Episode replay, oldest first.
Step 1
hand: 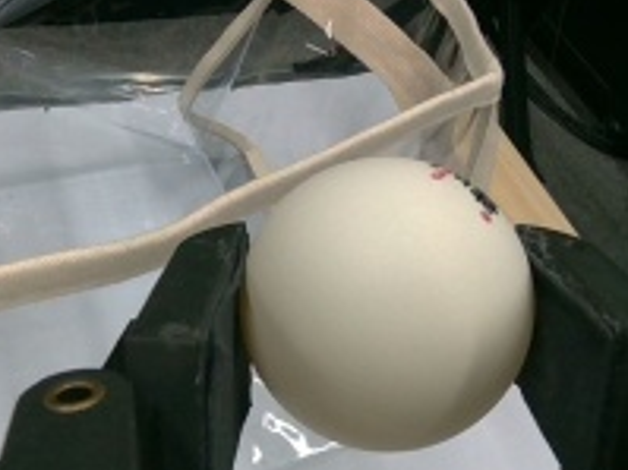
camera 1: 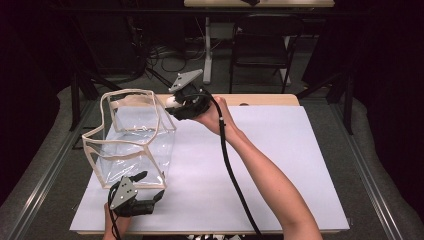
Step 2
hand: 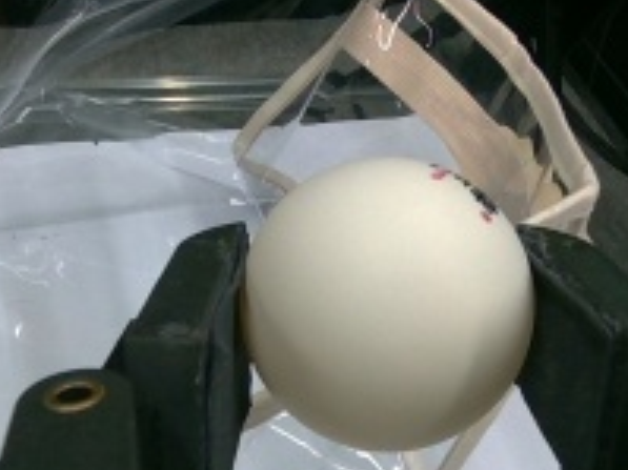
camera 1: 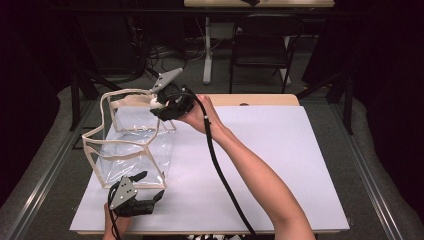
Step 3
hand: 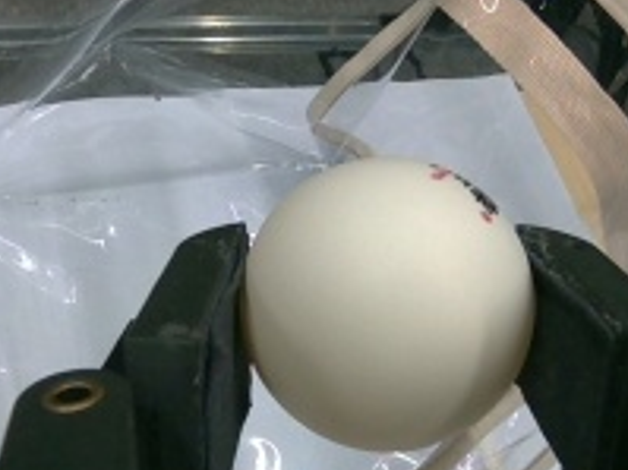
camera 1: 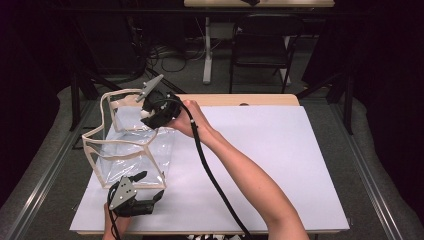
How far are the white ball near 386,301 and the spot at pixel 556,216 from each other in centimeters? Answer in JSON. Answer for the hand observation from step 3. {"answer_cm": 37.4}
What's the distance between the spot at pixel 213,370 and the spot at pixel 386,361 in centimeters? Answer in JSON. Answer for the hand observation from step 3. {"answer_cm": 2.0}
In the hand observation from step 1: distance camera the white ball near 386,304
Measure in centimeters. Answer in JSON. {"answer_cm": 8.2}
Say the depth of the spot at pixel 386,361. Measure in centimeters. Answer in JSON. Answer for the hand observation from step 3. {"answer_cm": 8.0}
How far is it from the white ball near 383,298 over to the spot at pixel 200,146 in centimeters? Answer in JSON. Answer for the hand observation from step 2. {"answer_cm": 36.8}
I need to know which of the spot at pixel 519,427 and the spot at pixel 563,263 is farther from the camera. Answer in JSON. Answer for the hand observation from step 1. {"answer": "spot at pixel 519,427"}
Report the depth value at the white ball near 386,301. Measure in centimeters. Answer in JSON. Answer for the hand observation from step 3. {"answer_cm": 8.0}
